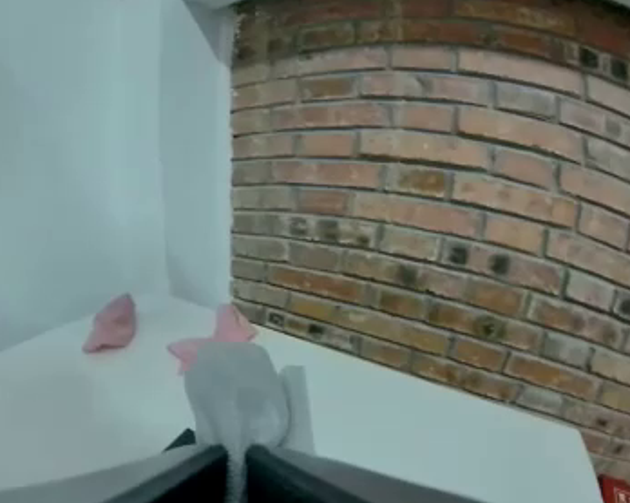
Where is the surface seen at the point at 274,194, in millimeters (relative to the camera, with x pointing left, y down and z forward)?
(88, -130, 628)

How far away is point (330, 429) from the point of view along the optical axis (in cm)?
24.7

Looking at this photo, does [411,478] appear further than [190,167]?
No

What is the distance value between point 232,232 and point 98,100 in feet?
1.440

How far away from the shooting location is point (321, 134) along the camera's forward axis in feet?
1.892

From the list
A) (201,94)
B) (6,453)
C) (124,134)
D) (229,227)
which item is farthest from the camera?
(229,227)

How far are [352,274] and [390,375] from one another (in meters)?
0.265

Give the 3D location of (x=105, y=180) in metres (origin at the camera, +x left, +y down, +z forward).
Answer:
(0.436, -0.180, 0.487)

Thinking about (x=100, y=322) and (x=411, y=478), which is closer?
(x=411, y=478)

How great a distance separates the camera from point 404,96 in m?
0.516

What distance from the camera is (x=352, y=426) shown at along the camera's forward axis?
0.843 feet

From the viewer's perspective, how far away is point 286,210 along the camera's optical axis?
0.623 meters

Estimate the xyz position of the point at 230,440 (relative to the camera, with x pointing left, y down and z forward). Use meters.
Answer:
(0.030, 0.074, 0.087)

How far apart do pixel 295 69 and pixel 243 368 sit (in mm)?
639

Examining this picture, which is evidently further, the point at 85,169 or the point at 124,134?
the point at 124,134

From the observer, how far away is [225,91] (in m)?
0.617

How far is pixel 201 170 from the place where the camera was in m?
0.587

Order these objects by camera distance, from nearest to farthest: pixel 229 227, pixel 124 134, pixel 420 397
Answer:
pixel 420 397, pixel 124 134, pixel 229 227

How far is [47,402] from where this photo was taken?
0.178 meters

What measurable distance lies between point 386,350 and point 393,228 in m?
0.256

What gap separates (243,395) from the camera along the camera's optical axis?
104 mm

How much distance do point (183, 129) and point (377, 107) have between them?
384mm

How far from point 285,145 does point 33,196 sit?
521 millimetres
